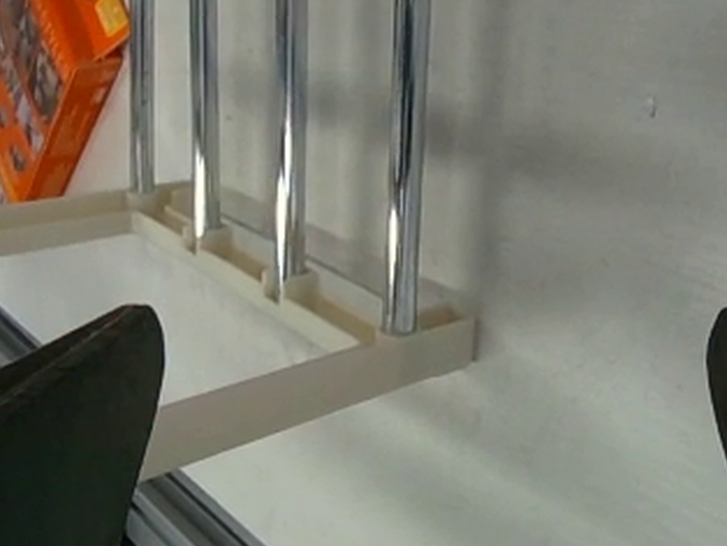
**Question:** depth of the surface at (420, 475)
Report lengths in cm.
**Answer:** It's roughly 31.5 centimeters from the lens.

**Question:** Find the distance between the surface at (288, 158) and the camera. Report lengths in cm.
**Answer:** That's 29.3 centimeters.

**Question:** Looking at this photo, what's the depth of the surface at (366, 61), in cm?
**Answer:** The camera is 29.4 centimeters from the surface at (366, 61).

